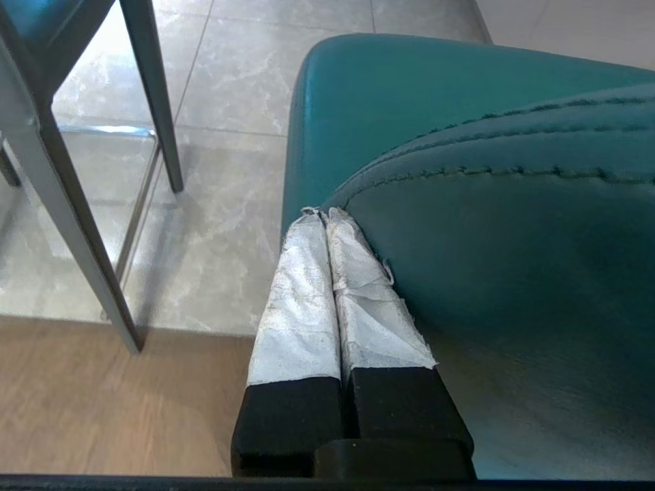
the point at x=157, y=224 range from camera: 1019 millimeters
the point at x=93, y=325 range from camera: 854 millimeters
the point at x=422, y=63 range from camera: 407 millimeters
